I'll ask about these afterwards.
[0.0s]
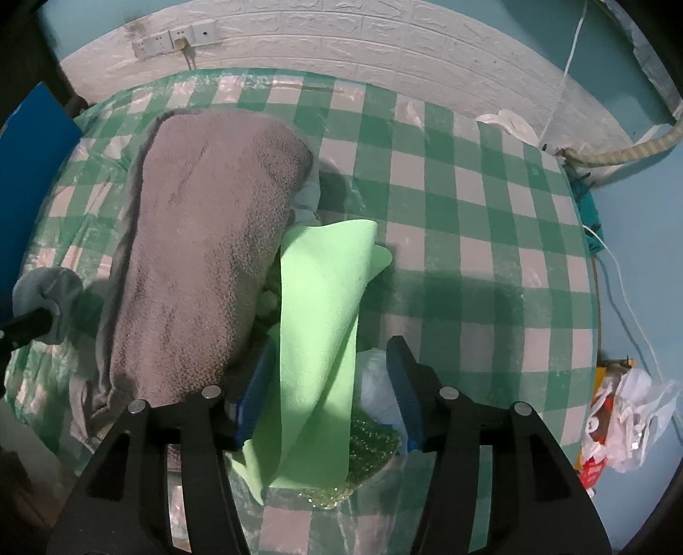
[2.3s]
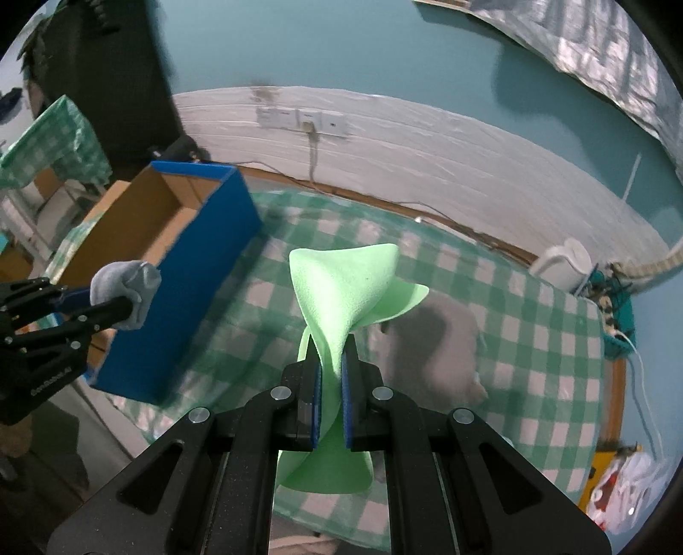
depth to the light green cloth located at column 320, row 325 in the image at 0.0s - 11 cm
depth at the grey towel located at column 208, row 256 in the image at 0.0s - 10 cm
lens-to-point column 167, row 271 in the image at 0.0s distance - 10 cm
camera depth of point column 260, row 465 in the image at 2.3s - 5 cm
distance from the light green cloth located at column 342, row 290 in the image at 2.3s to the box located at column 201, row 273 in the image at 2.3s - 24 cm
